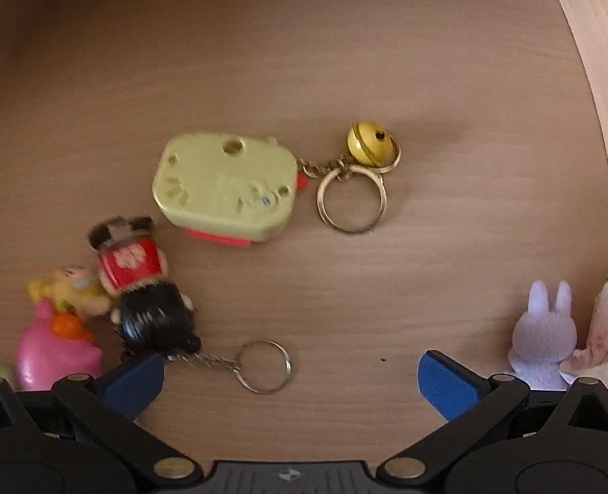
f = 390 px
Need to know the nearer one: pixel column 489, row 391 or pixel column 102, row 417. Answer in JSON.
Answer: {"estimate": "pixel column 102, row 417"}
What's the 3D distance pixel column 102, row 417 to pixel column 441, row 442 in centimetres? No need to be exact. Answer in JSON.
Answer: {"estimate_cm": 7}
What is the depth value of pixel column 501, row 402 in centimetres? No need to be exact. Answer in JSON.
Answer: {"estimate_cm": 8}
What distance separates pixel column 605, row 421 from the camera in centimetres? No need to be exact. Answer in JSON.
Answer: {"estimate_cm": 6}
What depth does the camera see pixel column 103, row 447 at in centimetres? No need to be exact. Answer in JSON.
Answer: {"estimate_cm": 6}
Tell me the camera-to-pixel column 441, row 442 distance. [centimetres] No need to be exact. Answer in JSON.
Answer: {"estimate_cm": 6}
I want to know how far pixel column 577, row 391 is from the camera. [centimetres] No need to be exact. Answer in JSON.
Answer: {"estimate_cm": 7}
